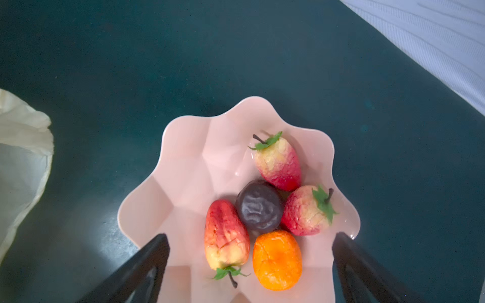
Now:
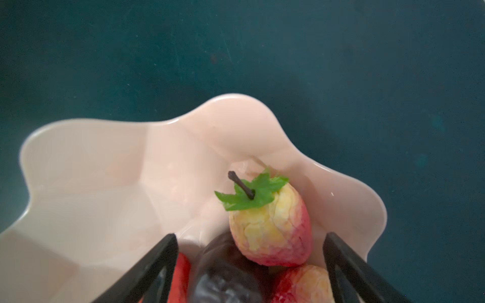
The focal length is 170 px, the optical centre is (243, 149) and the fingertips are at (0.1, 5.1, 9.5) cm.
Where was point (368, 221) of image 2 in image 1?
[325, 149]
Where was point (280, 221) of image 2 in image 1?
[281, 150]
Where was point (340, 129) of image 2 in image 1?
[310, 115]
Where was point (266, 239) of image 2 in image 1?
[276, 161]
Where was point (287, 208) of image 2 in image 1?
[284, 145]
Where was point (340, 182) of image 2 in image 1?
[309, 134]
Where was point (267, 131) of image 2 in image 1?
[268, 114]
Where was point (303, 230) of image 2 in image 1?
[293, 154]
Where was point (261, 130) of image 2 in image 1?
[265, 114]
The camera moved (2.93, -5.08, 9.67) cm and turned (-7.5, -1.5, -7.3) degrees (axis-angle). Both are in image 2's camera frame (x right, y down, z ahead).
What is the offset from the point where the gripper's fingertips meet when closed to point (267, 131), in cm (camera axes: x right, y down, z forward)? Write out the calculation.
Same point in image 1: (268, 114)
Lens distortion: small, but non-square pixels can throw off triangulation
Depth ≈ 10.9 cm
Right of the camera = (x − centre x) × depth ÷ focal length = (267 − 243) × 10.9 ÷ 170 = 1.5 cm
Down from the camera = (y − centre y) × depth ÷ focal length = (131 − 149) × 10.9 ÷ 170 = -1.2 cm
From the fingertips = (right, down, depth) − fingertips = (1.5, -1.2, 10.9) − (0.1, 5.1, 9.5) = (1.4, -6.3, 1.4) cm
Would closing now pinch that exact spot? no
